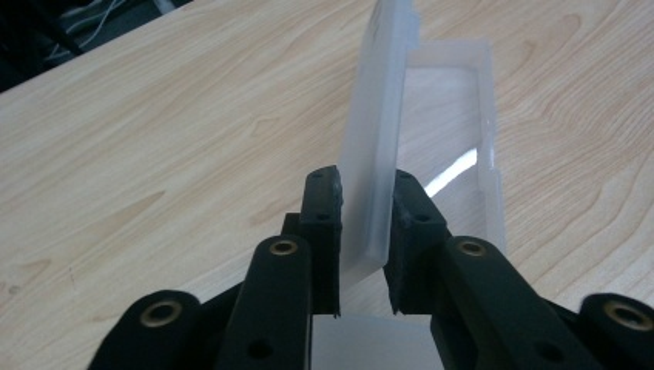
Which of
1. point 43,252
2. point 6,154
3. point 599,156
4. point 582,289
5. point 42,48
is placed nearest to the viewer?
point 582,289

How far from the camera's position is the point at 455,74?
0.21 metres

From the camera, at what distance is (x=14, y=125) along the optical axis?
0.26m

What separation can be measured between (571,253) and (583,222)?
18 mm

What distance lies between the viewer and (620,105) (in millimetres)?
184

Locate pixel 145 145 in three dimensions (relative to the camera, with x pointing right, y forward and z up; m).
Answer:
(-0.124, 0.227, 0.027)

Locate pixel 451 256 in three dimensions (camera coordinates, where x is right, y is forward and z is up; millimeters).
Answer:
(26, 71, -15)

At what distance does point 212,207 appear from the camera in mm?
193

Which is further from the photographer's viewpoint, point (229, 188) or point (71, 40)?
point (71, 40)

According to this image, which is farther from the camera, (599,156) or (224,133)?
(224,133)

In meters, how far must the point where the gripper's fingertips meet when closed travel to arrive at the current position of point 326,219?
0.03

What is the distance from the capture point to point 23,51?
4.299ft

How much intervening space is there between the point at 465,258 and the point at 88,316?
0.620 ft

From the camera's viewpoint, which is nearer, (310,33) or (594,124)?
(594,124)

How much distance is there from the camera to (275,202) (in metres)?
0.19

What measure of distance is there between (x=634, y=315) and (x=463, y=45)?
214 millimetres

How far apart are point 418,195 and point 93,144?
24.3cm

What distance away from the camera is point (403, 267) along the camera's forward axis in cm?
8.2

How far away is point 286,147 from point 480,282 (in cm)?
16.0

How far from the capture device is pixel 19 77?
1.27 metres

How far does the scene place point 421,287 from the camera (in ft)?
0.27

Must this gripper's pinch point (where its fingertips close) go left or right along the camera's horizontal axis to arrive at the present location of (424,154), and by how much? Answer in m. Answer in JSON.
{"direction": "right", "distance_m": 0.045}

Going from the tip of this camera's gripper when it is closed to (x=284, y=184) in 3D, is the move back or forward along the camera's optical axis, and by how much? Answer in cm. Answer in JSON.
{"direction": "forward", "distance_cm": 7.9}

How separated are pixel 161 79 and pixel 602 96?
29.9cm

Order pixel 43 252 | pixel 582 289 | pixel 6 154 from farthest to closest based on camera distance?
pixel 6 154
pixel 43 252
pixel 582 289

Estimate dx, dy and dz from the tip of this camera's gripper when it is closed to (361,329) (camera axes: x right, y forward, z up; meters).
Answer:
(0.006, 0.035, -0.057)

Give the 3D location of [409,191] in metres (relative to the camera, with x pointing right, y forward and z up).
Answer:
(0.023, 0.094, -0.002)
